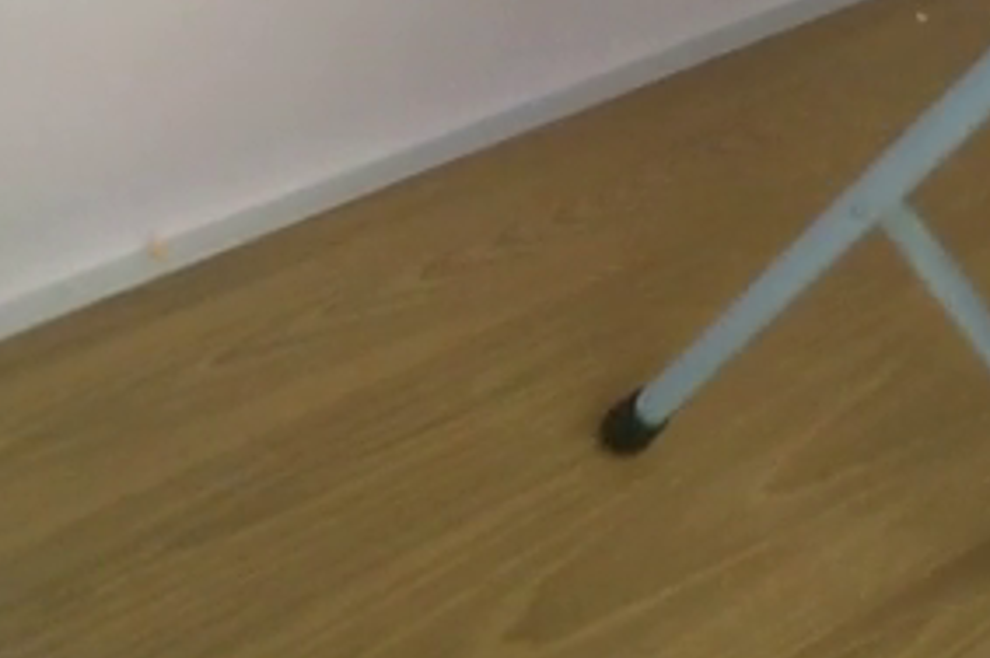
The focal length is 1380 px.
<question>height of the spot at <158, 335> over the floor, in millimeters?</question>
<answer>Its height is 0 millimeters.</answer>
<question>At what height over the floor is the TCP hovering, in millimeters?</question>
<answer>The tips are 324 millimeters up.</answer>
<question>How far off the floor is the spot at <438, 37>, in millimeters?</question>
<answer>It's 47 millimeters up.</answer>
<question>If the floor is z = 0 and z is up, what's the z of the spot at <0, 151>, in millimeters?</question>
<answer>It's 65 millimeters up.</answer>
